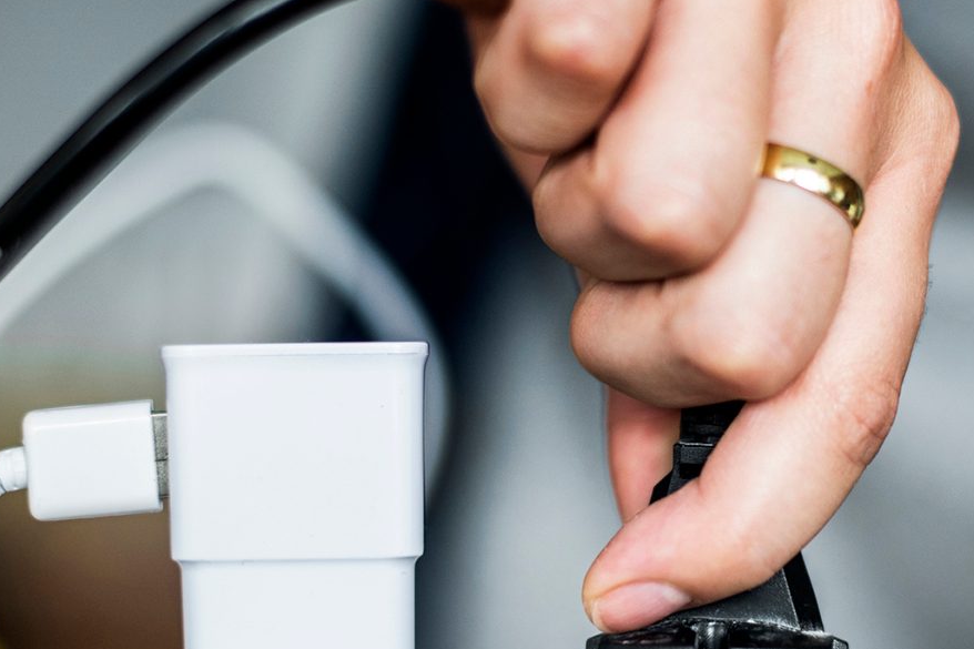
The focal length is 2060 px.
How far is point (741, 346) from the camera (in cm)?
28.6
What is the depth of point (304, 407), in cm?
28.3
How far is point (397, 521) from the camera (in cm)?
28.6
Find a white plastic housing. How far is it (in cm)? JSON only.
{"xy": [297, 526], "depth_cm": 28.4}
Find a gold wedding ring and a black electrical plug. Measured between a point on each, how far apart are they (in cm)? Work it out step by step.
Gold wedding ring: at (814, 178), depth ~ 28.9 cm
Black electrical plug: at (723, 628), depth ~ 29.3 cm
Difference across the image ~ 6.5 cm
Depth difference = 29.3 - 28.9 = 0.4 cm
Distance = sqrt(difference across the image**2 + depth difference**2) = sqrt(6.5**2 + 0.4**2) = 6.5 cm
